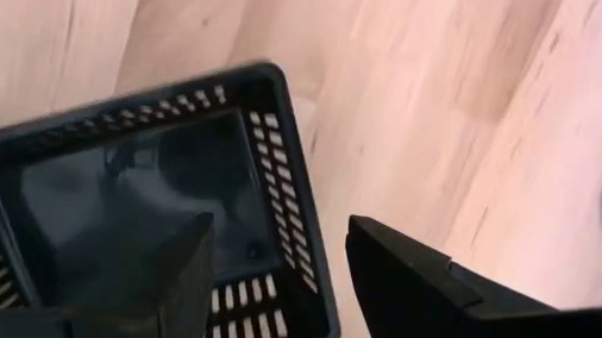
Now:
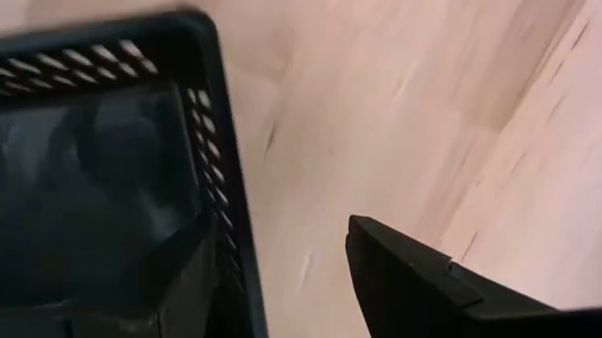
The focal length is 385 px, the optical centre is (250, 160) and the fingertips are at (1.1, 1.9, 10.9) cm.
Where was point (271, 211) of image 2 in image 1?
[317, 202]
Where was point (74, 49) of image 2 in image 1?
[184, 94]
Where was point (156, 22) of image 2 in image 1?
[244, 73]
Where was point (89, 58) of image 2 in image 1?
[188, 99]
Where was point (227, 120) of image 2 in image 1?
[294, 134]
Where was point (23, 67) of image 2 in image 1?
[140, 109]
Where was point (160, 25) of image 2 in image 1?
[246, 75]
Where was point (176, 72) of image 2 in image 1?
[244, 101]
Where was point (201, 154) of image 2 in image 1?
[263, 161]
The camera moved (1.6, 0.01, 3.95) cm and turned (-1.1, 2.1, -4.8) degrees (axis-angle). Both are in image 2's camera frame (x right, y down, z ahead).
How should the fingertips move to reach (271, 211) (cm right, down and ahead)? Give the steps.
Same point in image 1: (317, 202)
Lens distortion: small
Without the rotation = (317, 202) rotated by (1.1, -2.1, 4.8) degrees = (299, 199)
Disparity in x = 299 - 271 = 28 px
Pixels from centre = 299 - 250 = 49 px
Depth = (focal length * move right - pixels from centre * move ahead) / disparity = (385 * 1.6 - 49 * 3.95) / 28 = (616 - 193.55) / 28 = 422.45 / 28 = 15.1 cm
Right of the camera = (x - centre x) * depth / focal length = (271 - 250) * 15.1 / 385 = 0.8 cm
Down from the camera = (y - centre y) * depth / focal length = (211 - 160) * 15.1 / 385 = 2.0 cm
Offset = (right, down, depth) - fingertips = (0.8, 2.0, 15.1) - (1.1, 1.9, 10.9) = (-0.3, 0.1, 4.2) cm
Between the fingers? no
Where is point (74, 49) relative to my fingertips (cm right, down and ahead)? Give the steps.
Same point in image 1: (184, 94)
Lens distortion: small
Without the rotation = (184, 94) rotated by (1.1, -2.1, 4.8) degrees = (175, 80)
Disparity in x = 175 - 74 = 101 px
Pixels from centre = 175 - 250 = -75 px
Depth = (focal length * move right - pixels from centre * move ahead) / disparity = (385 * 1.6 - (-75) * 3.95) / 101 = (616 - (-296.25)) / 101 = 912.25 / 101 = 9.0 cm
Right of the camera = (x - centre x) * depth / focal length = (74 - 250) * 9.0 / 385 = -4.1 cm
Down from the camera = (y - centre y) * depth / focal length = (49 - 160) * 9.0 / 385 = -2.6 cm
Offset = (right, down, depth) - fingertips = (-4.1, -2.6, 9.0) - (1.1, 1.9, 10.9) = (-5.2, -4.5, -1.9) cm
Between the fingers? no
